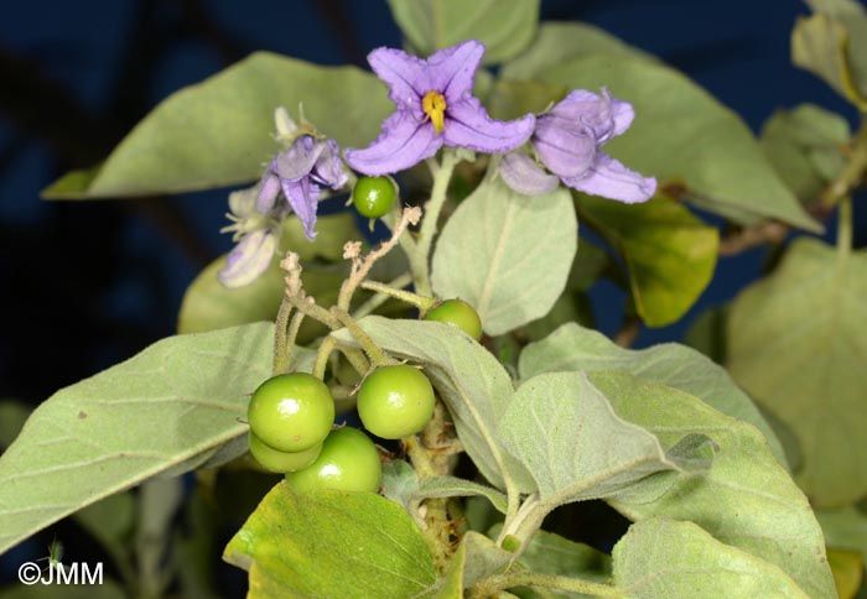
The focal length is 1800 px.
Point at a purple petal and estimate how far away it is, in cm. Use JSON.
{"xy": [613, 181], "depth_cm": 23.5}
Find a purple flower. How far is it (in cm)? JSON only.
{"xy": [432, 112], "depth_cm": 22.4}
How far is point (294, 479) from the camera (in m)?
0.21
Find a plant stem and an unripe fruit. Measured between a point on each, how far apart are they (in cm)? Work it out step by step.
Plant stem: at (431, 223), depth ≈ 23.3 cm
Unripe fruit: at (341, 464), depth ≈ 20.6 cm
Gap across the image ≈ 3.1 cm
Depth gap = 23.3 − 20.6 = 2.7 cm
Total distance = √(gap across the image² + depth gap²) = √(3.1² + 2.7²) = 4.1 cm
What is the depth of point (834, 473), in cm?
30.8
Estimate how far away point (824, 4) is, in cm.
32.6
